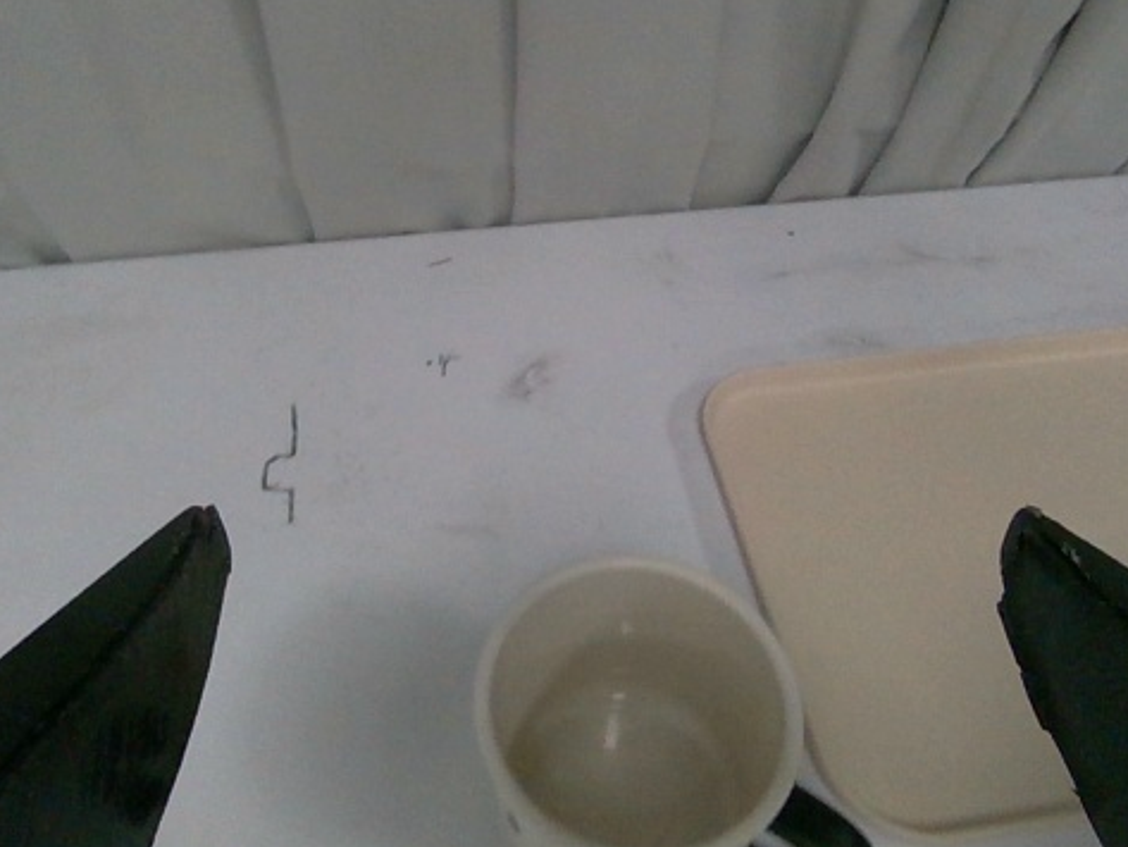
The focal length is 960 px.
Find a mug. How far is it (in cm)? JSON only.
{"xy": [637, 712], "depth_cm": 35.9}
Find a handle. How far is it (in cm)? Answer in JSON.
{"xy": [807, 824], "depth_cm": 26.3}
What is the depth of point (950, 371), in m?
0.48
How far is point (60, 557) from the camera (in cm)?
42.0
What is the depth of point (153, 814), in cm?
8.6
